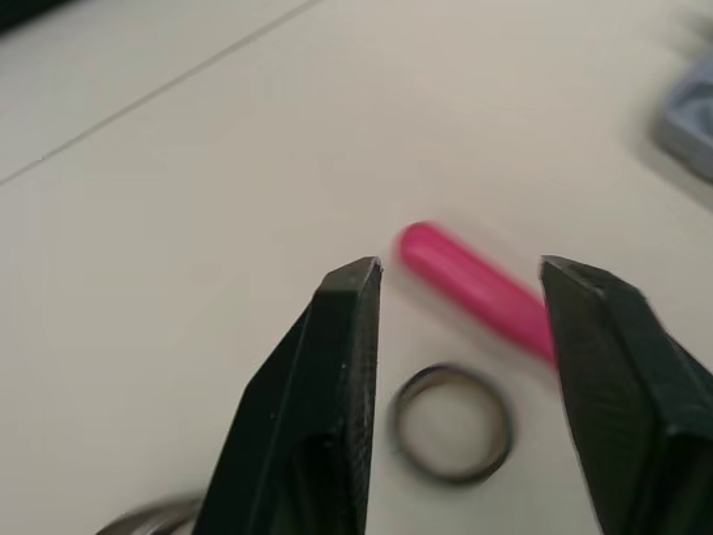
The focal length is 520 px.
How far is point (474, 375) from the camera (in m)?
0.19
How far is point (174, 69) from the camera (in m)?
0.27
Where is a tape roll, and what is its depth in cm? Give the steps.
Location: (452, 423)
Edges: (407, 380), (496, 469)
Size in the image = sqrt((496 - 407)^2 + (469 - 380)^2) = 126 px
Physical size: about 4.1 cm
Distance from the camera = focal length * physical size / size in the image = 520 * 4.1 / 126 = 16.9 cm
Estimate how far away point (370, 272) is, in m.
0.09
